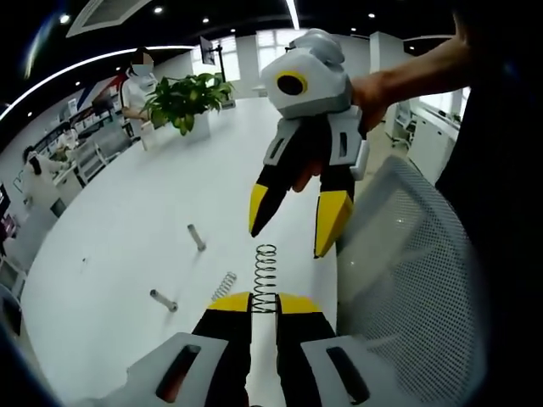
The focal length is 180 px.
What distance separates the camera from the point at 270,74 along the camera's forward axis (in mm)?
120

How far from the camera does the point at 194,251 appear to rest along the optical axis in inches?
11.68

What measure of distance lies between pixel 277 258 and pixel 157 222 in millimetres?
285

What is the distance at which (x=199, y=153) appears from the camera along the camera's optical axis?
1.972ft

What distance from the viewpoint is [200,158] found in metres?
0.567

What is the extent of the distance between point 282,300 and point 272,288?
15.7 centimetres

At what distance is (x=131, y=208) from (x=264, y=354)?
0.488 metres

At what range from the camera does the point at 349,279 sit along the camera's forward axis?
0.272 metres

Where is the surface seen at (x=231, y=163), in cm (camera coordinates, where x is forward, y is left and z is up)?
(51.7, 10.7, 14.5)

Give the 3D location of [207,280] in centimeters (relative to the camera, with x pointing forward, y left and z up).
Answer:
(25.6, 9.3, -10.8)

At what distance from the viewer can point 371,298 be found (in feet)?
0.730

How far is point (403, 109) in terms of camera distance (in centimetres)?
188.8

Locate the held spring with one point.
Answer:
[265,271]

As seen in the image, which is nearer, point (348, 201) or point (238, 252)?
point (348, 201)

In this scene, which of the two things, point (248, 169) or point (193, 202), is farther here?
point (248, 169)

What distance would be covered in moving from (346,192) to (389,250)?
0.603 ft

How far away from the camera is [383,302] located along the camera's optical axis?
0.658 ft

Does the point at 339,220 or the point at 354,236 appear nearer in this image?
the point at 339,220
